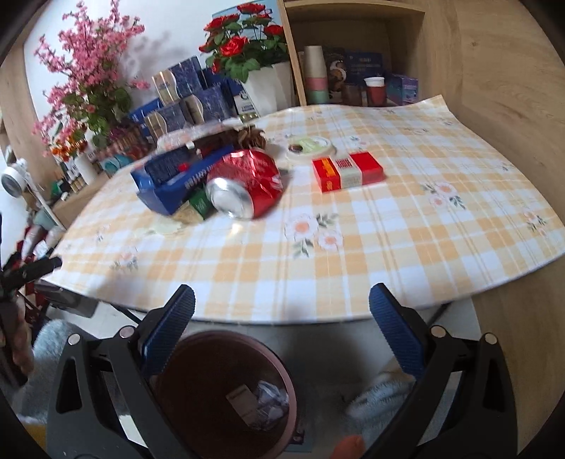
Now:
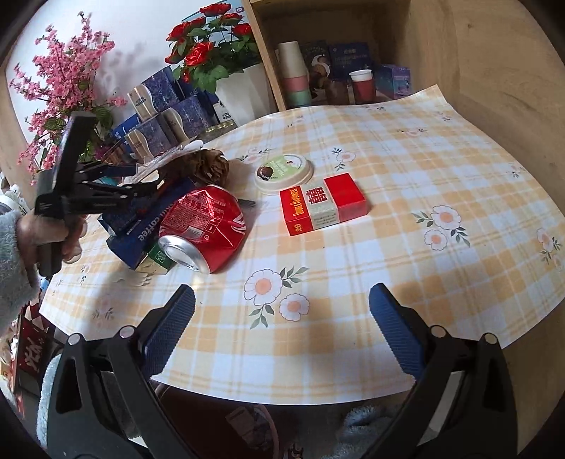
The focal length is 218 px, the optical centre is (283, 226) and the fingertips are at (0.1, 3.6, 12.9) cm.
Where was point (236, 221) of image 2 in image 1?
[275, 180]
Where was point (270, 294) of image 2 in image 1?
[309, 232]
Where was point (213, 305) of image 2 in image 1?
[254, 243]
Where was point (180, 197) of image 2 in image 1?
[224, 157]
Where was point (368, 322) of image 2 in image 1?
[392, 253]
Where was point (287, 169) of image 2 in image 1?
[315, 147]
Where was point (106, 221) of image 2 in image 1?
[146, 172]
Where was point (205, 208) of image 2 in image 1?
[248, 166]
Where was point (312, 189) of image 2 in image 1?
[339, 160]
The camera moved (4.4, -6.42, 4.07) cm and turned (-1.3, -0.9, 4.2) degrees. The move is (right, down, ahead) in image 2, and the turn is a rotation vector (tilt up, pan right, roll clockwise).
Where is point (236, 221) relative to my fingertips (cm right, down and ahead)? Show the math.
Match in image 1: (275, 180)
Lens distortion: small
Corrected for the turn = (275, 180) rotated by (1.3, 0.9, -4.2) degrees = (275, 175)
Shift in y = 175 - 221 = -46 px
Pixels from centre = 175 - 226 = -51 px
Depth = (focal length * move down - pixels from centre * move ahead) / shift = (218 * (-6.42) - (-51) * 4.07) / (-46) = (-1399.56 - (-207.57)) / (-46) = -1191.99 / (-46) = 25.9 cm
Right of the camera = (x - centre x) * depth / focal length = (236 - 283) * 25.9 / 218 = -5.6 cm
Down from the camera = (y - centre y) * depth / focal length = (221 - 226) * 25.9 / 218 = -0.6 cm
From the fingertips = (right, down, depth) - fingertips = (-5.6, -0.6, 25.9) - (0.1, 3.6, 12.9) = (-5.7, -4.2, 13.0) cm
Between the fingers? no
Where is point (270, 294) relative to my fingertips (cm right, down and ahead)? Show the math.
Match in image 1: (309, 232)
Lens distortion: small
Corrected for the turn = (309, 232) rotated by (1.3, 0.9, -4.2) degrees = (313, 225)
Shift in y = 225 - 294 = -69 px
Pixels from centre = 225 - 226 = -1 px
Depth = (focal length * move down - pixels from centre * move ahead) / shift = (218 * (-6.42) - (-1) * 4.07) / (-69) = (-1399.56 - (-4.07)) / (-69) = -1395.49 / (-69) = 20.2 cm
Right of the camera: about -1.2 cm
Down from the camera: about 6.6 cm
From the fingertips = (right, down, depth) - fingertips = (-1.2, 6.6, 20.2) - (0.1, 3.6, 12.9) = (-1.3, 3.0, 7.3) cm
Between the fingers? no
